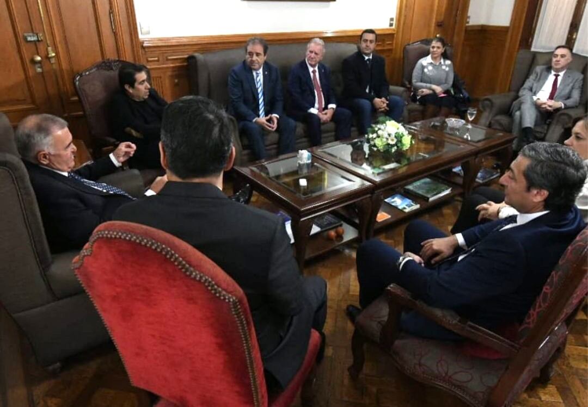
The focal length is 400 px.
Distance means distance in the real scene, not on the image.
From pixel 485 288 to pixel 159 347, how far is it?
905mm

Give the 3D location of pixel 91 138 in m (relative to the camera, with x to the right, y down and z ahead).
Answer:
(-1.39, -0.45, 2.75)

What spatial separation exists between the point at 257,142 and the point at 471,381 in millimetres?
2281

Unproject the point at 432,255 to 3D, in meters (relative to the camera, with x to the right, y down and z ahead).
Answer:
(0.56, 0.21, 1.62)

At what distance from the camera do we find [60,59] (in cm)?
292

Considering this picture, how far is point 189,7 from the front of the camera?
3359mm

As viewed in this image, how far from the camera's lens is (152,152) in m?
2.62

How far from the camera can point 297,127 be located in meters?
3.43

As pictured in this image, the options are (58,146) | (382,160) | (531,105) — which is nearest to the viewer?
(58,146)

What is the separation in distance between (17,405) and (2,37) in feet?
7.96

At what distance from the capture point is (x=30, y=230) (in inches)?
52.9

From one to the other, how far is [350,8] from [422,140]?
215cm

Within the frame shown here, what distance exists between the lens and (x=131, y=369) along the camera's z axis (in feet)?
3.36

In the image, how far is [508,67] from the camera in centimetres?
521

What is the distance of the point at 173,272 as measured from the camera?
2.39 feet

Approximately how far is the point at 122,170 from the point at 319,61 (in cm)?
209

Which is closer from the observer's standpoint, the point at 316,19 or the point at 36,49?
the point at 36,49

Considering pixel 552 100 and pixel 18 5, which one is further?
pixel 552 100

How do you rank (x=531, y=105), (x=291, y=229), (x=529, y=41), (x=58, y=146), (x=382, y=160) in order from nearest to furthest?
1. (x=58, y=146)
2. (x=291, y=229)
3. (x=382, y=160)
4. (x=531, y=105)
5. (x=529, y=41)

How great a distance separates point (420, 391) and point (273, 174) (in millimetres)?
1338

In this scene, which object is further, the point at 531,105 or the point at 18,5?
the point at 531,105

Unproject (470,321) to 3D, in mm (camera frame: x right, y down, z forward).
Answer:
(539, 361, 1227)

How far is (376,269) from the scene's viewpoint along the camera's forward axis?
5.06 feet
